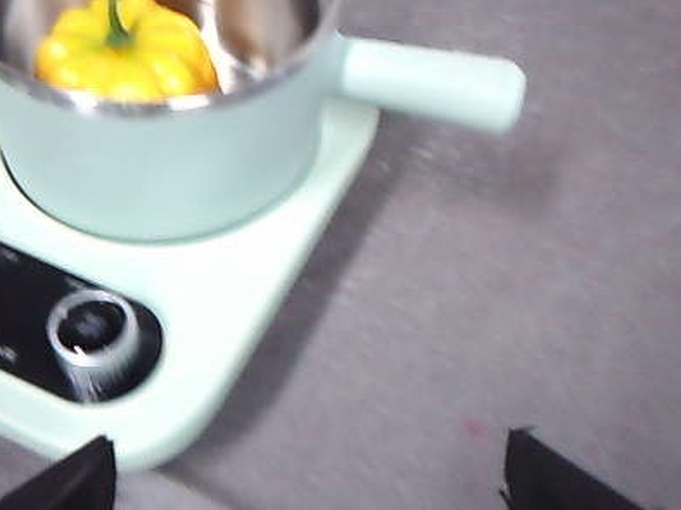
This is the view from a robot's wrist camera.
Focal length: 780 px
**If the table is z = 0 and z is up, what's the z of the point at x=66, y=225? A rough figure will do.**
approximately 55 mm

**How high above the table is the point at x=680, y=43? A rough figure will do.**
approximately 0 mm

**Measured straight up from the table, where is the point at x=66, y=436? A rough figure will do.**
approximately 56 mm

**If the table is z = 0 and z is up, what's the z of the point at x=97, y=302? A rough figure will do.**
approximately 74 mm

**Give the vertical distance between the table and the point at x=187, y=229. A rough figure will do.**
approximately 64 mm

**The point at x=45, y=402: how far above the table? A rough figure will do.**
approximately 56 mm

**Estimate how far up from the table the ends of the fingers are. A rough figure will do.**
approximately 221 mm

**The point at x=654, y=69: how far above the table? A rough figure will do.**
approximately 0 mm

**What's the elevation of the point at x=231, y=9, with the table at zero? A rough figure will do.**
approximately 101 mm

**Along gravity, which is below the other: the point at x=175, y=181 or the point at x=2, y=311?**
the point at x=2, y=311

